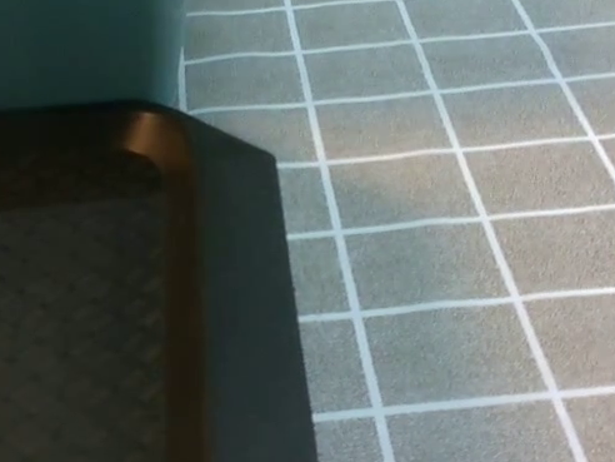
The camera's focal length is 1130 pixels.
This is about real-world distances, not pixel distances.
distance from the point at (425,233) to the point at (316,28) is roughly 13 centimetres
Measured point to point, the point at (550,332) and the point at (318,4) are 20 centimetres apart.
The camera depth at the point at (316,28) is 43 centimetres.
In this image, the depth of the point at (234,341) is roughly 28 centimetres.
From where the picture was taken, the point at (550,332) is about 30 centimetres away.
